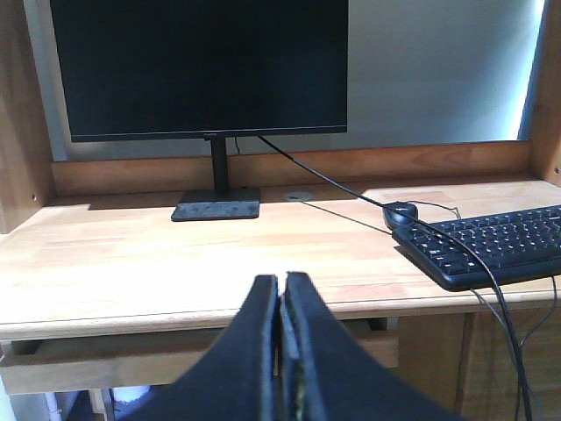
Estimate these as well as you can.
Answer this for the image: the keyboard near (491, 246) closer to the camera than the mouse near (402, 213)? (yes/no)
yes
The monitor near (202, 66) farther than the surface at (210, 294) by in inches?
9.5
Judge whether the surface at (62, 196) lies more than 71 inches away from the camera. (yes/no)
no
From where this photo was taken, how far away is the surface at (196, 17) in inches?
32.1
Estimate depth: the surface at (101, 318). (in inches)
22.0
